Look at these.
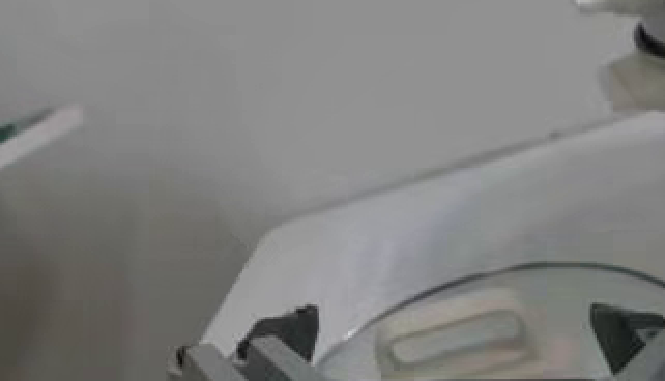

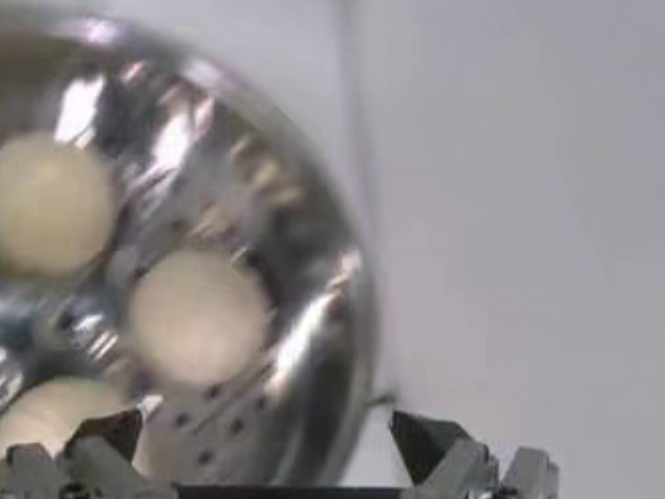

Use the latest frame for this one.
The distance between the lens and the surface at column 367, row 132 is 72.1cm.
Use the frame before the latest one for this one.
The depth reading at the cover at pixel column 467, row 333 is 38.3cm.
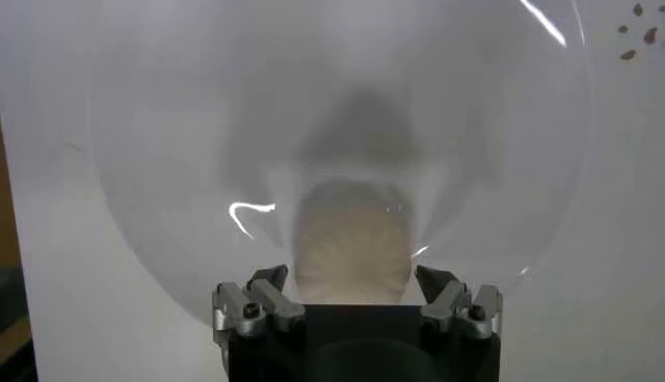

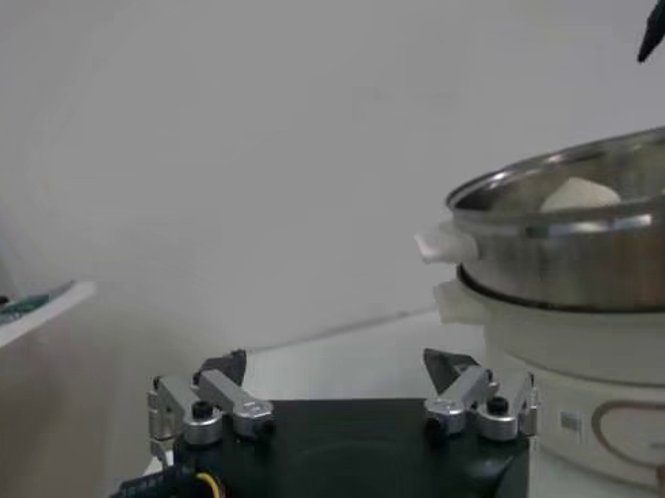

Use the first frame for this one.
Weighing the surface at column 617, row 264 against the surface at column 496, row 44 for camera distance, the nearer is the surface at column 617, row 264.
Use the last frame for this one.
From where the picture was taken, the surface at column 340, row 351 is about 67.7cm away.
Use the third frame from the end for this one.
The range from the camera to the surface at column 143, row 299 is 34.3cm.
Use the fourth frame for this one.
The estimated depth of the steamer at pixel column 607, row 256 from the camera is 28.3cm.
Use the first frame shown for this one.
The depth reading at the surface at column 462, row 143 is 74.1cm.
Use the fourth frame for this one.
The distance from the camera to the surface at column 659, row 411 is 30.0cm.
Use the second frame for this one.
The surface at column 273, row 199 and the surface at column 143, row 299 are 10.2cm apart.
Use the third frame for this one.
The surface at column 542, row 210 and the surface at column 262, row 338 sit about 21.6cm from each other.
